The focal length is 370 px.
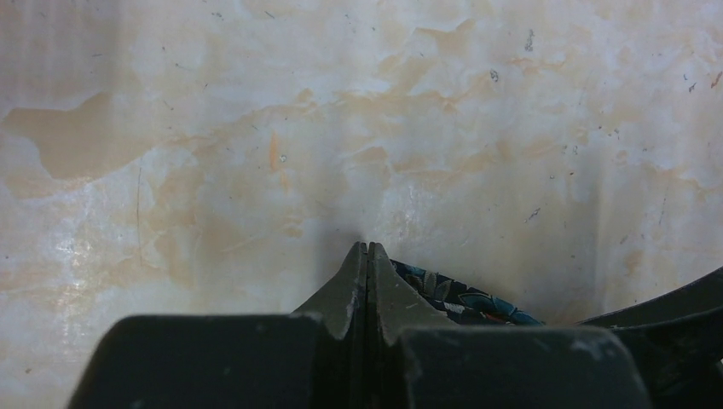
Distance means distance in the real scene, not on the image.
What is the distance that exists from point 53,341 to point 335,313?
4.50 inches

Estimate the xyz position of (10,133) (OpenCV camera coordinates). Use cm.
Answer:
(-11.7, -2.3, 12.0)

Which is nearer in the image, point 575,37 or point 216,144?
point 216,144

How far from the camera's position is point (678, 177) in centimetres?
20.3

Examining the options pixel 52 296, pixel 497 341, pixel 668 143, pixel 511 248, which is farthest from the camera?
pixel 668 143

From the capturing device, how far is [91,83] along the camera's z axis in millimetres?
125

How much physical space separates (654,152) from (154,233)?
9.64 inches

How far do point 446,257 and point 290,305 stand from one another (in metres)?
0.071

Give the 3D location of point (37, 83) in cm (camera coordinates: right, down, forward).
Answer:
(-10.9, -4.0, 12.1)

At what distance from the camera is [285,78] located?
142mm

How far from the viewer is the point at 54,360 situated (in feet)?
0.419

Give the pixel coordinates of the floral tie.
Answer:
[460, 298]

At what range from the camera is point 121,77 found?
0.418 ft

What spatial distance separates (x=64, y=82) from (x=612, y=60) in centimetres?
23.8

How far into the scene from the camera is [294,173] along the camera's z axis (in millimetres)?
146

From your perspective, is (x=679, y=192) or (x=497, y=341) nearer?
(x=497, y=341)

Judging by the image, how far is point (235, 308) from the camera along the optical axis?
14.3 cm

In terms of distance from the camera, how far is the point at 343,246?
0.504 feet
